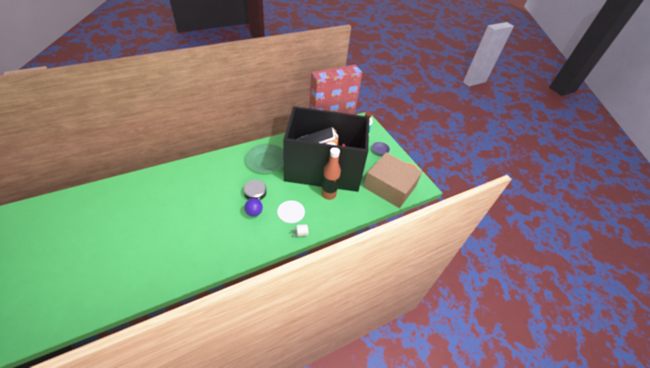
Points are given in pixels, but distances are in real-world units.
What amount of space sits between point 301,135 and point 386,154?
14.08 inches

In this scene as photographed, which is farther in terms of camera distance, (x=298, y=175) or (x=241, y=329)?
(x=298, y=175)

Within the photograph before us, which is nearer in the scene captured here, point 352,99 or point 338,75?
point 338,75

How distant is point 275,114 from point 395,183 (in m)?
0.840

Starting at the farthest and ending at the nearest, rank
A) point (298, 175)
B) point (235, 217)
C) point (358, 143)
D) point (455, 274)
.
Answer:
point (455, 274)
point (358, 143)
point (298, 175)
point (235, 217)

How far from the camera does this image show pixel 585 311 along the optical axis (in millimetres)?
1949

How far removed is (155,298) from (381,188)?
84.1cm

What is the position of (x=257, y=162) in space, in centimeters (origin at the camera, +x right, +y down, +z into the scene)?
(-28.0, -9.0, 139.7)

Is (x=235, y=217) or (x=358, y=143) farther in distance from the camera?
(x=358, y=143)

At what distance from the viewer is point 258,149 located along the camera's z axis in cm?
143.5

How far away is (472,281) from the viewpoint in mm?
2014

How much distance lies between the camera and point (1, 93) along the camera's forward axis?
117.6 cm

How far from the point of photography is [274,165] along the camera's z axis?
4.570 ft

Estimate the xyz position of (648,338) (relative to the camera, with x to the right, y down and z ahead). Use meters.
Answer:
(1.791, 0.856, 1.875)

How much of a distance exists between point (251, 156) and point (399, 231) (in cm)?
73.2

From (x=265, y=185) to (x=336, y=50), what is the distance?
0.837 meters

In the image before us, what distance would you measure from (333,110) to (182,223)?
76.0cm

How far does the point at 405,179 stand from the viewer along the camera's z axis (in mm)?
1283

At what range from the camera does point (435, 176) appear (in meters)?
2.567

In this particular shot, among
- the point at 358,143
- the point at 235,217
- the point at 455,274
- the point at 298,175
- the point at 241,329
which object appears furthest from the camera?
the point at 455,274

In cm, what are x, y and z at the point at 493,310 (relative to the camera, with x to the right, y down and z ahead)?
(94.8, 71.5, 190.6)

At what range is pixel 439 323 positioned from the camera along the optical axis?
1.832 m

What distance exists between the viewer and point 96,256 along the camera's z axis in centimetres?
107.3
